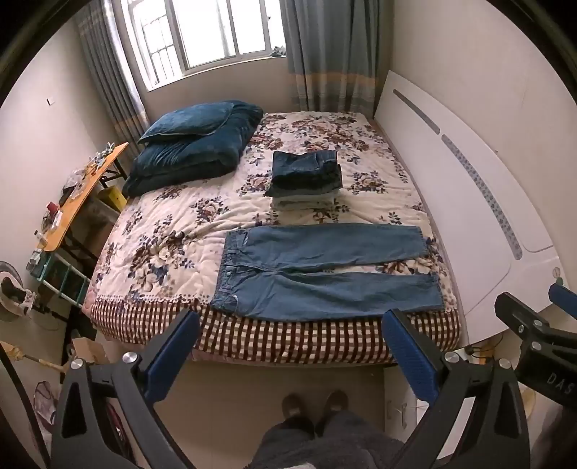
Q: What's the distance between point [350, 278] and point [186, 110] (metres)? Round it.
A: 1.25m.
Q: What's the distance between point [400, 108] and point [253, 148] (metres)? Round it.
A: 0.89m.
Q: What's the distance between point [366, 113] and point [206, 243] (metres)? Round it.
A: 1.43m.
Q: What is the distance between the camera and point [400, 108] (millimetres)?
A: 970mm.
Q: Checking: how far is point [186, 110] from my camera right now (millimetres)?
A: 1007mm.
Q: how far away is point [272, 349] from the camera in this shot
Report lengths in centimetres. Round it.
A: 52cm.
